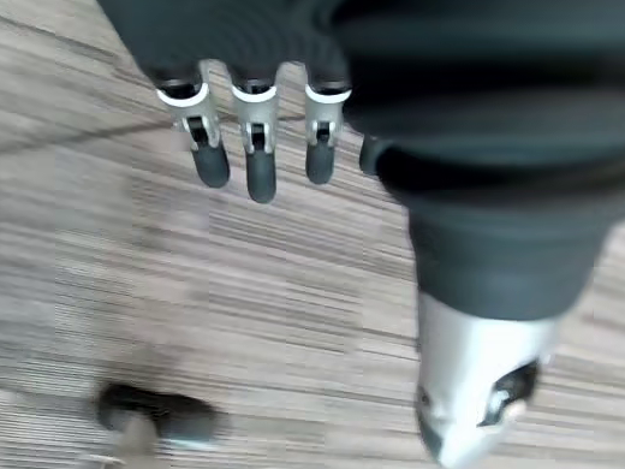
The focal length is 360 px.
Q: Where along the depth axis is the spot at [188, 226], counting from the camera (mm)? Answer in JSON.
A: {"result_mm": 522}
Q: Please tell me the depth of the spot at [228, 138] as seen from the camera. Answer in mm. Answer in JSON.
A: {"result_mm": 548}
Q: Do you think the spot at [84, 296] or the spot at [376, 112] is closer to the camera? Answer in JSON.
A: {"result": "spot at [376, 112]"}
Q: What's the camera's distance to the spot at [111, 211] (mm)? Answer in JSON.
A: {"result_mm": 490}
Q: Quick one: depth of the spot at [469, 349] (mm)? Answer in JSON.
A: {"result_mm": 133}
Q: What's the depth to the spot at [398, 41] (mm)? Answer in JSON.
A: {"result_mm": 57}
